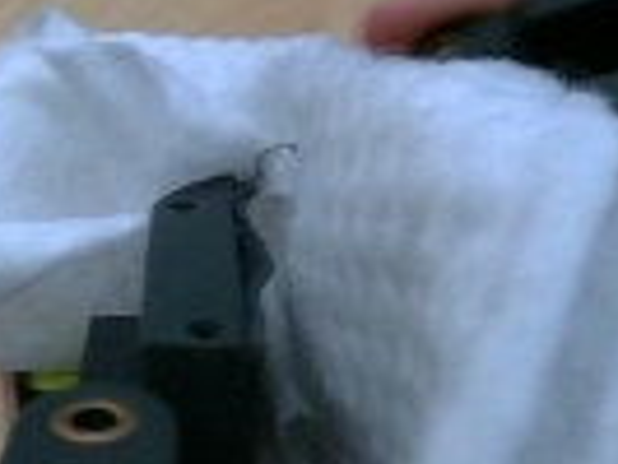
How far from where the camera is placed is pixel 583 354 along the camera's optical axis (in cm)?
6.8

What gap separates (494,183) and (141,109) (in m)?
0.060

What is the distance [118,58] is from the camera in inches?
4.86

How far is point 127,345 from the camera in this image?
88 mm

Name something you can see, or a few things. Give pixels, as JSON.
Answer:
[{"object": "white wipe", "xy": [387, 368]}]

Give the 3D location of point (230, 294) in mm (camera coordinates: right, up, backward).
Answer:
(-7, -5, -86)

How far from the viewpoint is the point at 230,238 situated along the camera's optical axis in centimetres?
9.6

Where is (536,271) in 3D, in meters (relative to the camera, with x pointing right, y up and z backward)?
(0.015, -0.003, -0.068)

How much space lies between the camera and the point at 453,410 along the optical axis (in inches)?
2.57

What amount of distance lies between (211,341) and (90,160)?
0.164ft

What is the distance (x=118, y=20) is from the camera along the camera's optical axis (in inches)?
15.12

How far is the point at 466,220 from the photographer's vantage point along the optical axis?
0.237 ft

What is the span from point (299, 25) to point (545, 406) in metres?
0.339

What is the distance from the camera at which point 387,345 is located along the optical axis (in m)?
0.078

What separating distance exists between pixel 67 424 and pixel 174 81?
0.194 feet
